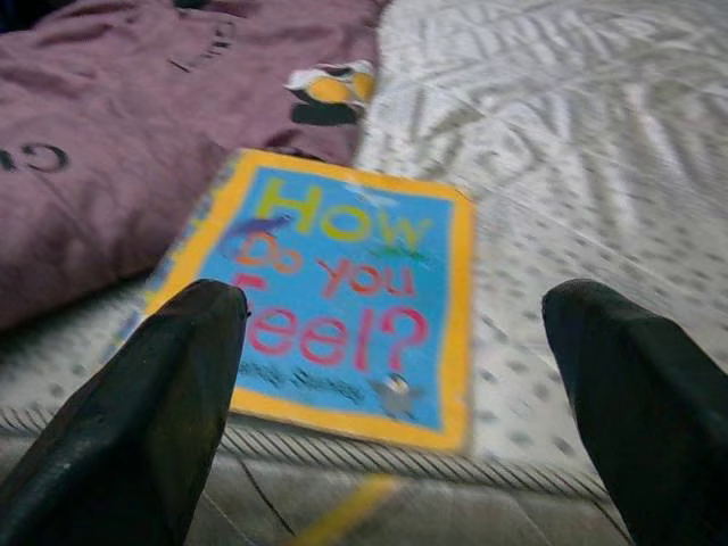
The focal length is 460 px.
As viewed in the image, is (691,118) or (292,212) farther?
(691,118)

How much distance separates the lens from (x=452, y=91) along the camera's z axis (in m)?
0.470

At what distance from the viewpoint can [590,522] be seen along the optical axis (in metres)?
0.182

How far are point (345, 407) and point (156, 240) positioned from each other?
0.151 metres

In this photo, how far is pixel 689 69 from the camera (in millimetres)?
499

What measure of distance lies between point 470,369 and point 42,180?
0.777 ft

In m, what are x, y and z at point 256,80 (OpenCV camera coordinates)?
(-0.102, -0.180, 0.440)

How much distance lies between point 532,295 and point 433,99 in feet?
0.872

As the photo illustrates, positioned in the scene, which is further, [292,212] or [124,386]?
[292,212]

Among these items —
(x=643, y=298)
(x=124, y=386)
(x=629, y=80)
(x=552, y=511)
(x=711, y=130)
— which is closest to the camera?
(x=124, y=386)

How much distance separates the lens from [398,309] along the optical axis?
249mm

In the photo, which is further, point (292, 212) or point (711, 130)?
point (711, 130)

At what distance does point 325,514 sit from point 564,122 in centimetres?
38.1

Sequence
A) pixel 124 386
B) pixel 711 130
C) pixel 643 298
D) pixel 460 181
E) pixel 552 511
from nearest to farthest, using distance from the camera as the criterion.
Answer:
pixel 124 386
pixel 552 511
pixel 643 298
pixel 460 181
pixel 711 130

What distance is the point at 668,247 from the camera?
29.2 cm

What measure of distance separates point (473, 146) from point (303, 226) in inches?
7.28

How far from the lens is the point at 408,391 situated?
21.5cm

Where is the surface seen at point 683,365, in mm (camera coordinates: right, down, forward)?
(44, 13, 64)

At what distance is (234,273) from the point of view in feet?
0.836

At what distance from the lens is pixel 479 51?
0.551 m

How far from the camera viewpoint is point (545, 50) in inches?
21.62

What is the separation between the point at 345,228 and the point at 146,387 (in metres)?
0.234

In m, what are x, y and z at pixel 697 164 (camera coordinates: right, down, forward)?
(0.262, -0.082, 0.361)
